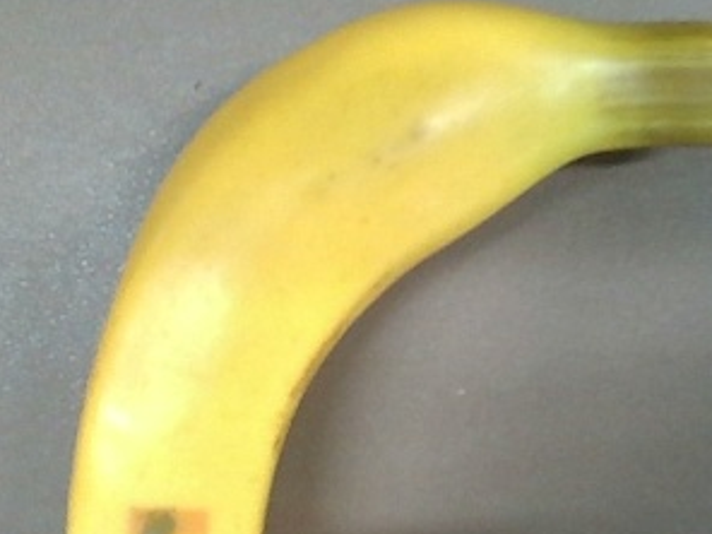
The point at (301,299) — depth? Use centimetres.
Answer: 13.4 centimetres
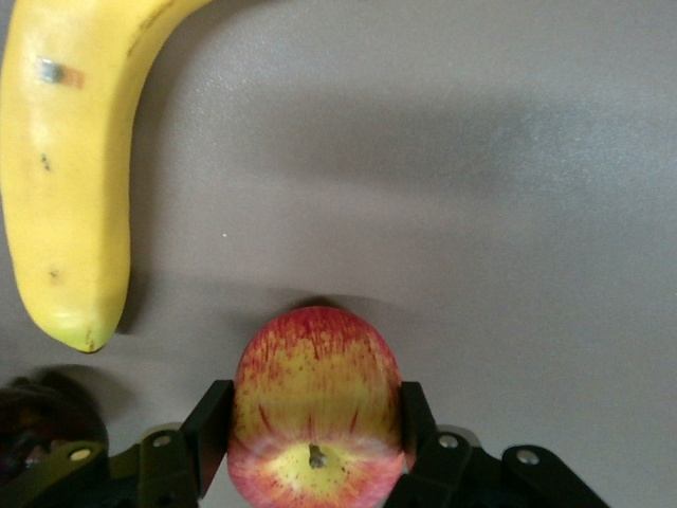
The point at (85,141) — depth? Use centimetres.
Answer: 12.3 centimetres
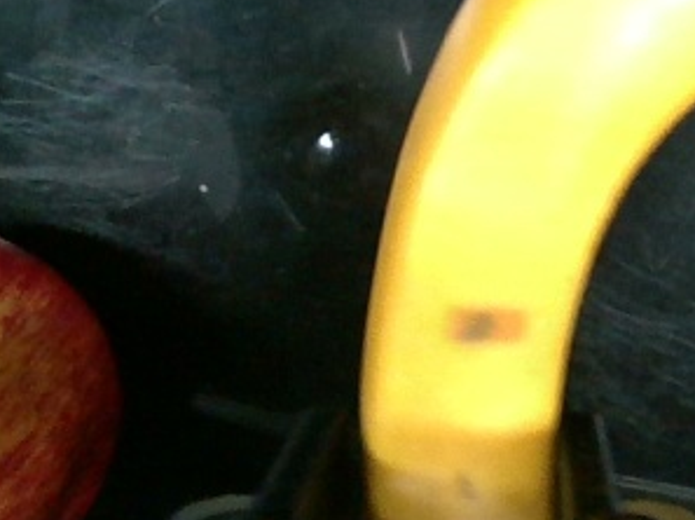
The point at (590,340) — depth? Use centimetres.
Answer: 17.3 centimetres
